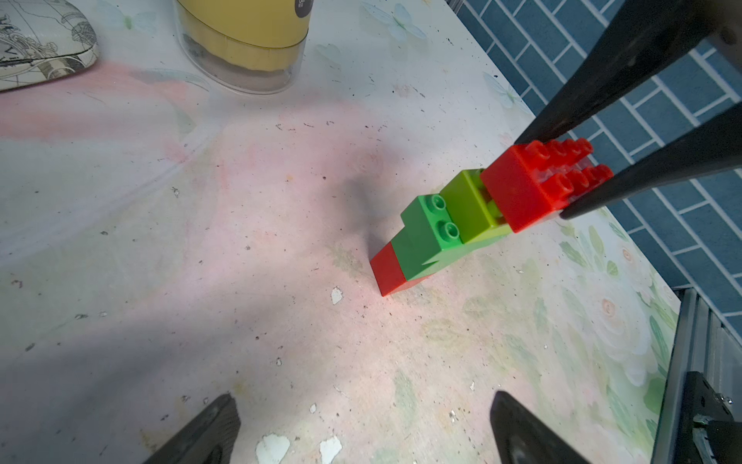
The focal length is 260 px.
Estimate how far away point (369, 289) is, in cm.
21.7
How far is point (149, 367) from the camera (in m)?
0.145
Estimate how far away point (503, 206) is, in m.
0.112
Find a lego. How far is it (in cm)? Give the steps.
Position in the image: (534, 179)
Edges: (525, 144), (565, 206)
Apparent size = sqrt((565 - 525)**2 + (206 - 144)**2) = 74 px
True size ~ 2.7 cm
Depth = focal length * true size / apparent size = 260 * 2.7 / 74 = 9.5 cm
